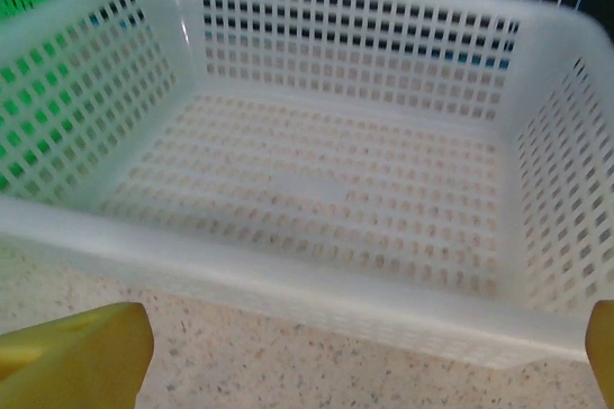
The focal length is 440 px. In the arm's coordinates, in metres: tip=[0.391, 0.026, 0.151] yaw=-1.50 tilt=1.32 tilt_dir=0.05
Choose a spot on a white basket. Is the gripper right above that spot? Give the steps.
White basket: pixel (431, 169)
Going straight down, the gripper lands: below the picture
Error right in the picture ≈ 0.057 m
Error up in the picture ≈ 0.193 m
Picture right, in the arm's axes = (cos(yaw), sin(yaw)) = (cos(-1.50), sin(-1.50)) = (0.071, -0.997)
Picture up, in the arm's axes = (-sin(yaw), cos(yaw)) = (0.997, 0.071)
Move = error right × picture right + error up × picture up = 0.057 × (0.071, -0.997) + 0.193 × (0.997, 0.071) = (0.196, -0.043) m
Goal = tip + move = (0.391, 0.026) + (0.196, -0.043) = (0.587, -0.017) m
Distance to move = √(0.196² + (-0.043)²) = 0.201 m
Lined up (within 0.02 m)? 0.201 ≥ 0.02, so no
